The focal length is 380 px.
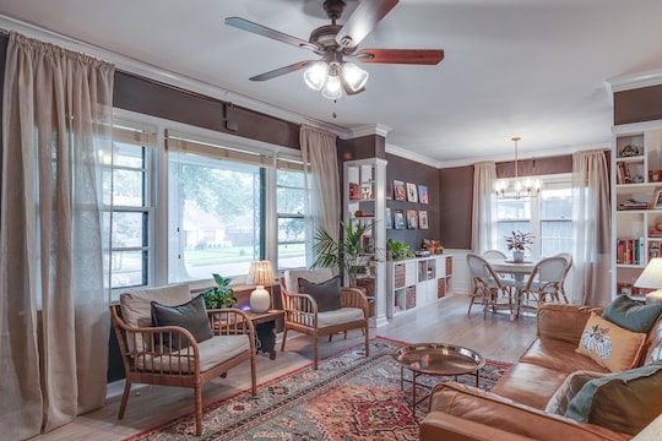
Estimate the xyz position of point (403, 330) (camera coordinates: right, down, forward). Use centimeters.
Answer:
(91, 136, 466)

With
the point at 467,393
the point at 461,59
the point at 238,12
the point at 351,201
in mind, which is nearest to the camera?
the point at 467,393

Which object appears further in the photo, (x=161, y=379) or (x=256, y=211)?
(x=256, y=211)

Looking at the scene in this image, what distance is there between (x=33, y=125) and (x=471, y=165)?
648cm

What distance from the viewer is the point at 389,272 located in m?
5.27

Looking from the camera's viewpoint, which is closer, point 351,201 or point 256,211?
point 256,211

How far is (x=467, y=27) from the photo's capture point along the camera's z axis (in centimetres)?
253

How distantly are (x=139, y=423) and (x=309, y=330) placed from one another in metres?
1.46

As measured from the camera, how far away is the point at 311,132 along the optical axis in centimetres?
469

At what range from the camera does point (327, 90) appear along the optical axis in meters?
2.49

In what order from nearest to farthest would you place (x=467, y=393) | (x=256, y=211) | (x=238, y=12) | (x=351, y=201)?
(x=467, y=393)
(x=238, y=12)
(x=256, y=211)
(x=351, y=201)

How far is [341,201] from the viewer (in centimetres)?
515

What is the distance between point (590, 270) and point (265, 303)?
16.8 feet

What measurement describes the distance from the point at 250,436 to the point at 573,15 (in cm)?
330

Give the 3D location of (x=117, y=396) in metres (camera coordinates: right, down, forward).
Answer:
(-1.63, 1.35, 2.97)

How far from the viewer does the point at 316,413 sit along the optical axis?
2.58 m

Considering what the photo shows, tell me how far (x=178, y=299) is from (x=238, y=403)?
37.0 inches

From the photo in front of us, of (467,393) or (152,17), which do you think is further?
(152,17)

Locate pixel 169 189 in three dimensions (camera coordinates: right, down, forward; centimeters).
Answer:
(-142, -28, 345)

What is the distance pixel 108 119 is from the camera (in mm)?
2918

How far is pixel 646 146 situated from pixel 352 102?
2743 millimetres

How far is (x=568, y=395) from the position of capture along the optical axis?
1379mm

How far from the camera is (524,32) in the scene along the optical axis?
2.59 m
